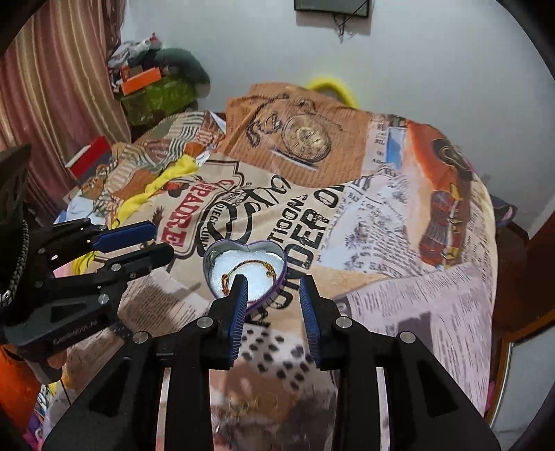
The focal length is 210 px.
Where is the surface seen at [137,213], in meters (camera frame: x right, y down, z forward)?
(-0.251, -0.030, 0.346)

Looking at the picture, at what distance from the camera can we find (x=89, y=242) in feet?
0.405

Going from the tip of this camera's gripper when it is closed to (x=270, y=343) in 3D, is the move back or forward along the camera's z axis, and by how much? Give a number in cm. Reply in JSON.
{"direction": "forward", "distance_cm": 5.4}

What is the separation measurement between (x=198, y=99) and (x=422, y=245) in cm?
181.4

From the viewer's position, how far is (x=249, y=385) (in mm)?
156

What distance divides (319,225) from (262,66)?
4.278 ft

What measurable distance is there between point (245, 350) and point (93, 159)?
119.9 centimetres

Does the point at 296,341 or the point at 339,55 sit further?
the point at 339,55

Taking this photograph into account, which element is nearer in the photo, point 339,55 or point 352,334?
point 352,334

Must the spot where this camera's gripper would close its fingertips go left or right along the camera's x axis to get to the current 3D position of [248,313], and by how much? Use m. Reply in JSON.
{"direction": "left", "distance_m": 0.024}

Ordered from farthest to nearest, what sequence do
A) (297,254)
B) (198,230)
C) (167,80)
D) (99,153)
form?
(167,80) → (99,153) → (198,230) → (297,254)

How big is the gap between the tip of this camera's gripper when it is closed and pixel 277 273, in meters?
0.118

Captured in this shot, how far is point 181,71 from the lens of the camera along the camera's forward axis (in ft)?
3.634

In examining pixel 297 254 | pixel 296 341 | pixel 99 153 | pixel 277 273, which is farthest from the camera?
pixel 99 153

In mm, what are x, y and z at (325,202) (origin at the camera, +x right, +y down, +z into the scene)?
(85, -42, 323)

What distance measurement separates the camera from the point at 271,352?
0.578 feet

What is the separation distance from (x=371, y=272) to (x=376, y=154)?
40.4cm

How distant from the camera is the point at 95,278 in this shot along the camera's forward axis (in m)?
0.094

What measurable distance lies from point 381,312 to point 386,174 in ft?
0.924

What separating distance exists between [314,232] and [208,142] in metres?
0.729

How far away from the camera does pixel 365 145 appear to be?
516 millimetres

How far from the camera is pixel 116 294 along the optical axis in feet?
0.322

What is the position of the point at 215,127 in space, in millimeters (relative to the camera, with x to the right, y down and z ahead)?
(-243, -447, 843)

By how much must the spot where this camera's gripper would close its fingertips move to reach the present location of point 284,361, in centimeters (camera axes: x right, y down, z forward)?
(1.2, 8.4, 4.0)

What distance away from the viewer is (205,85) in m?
1.340

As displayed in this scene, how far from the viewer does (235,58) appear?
108.6 centimetres
